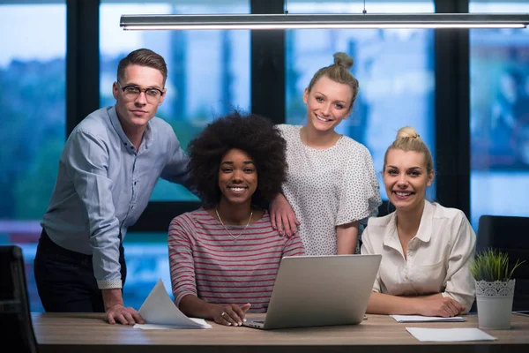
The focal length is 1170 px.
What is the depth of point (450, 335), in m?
3.12
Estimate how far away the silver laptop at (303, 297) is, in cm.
317.3
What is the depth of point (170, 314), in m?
3.20
